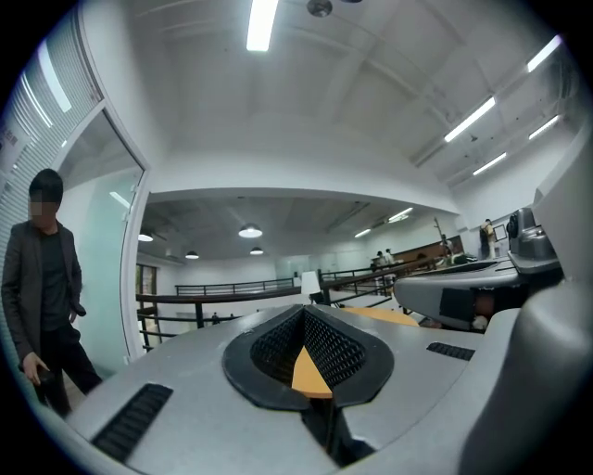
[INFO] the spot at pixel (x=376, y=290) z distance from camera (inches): 65.9
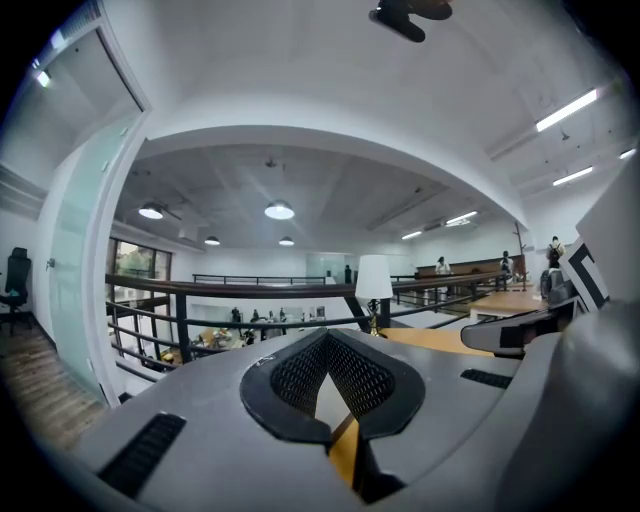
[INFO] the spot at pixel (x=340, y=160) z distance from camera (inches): 114.3
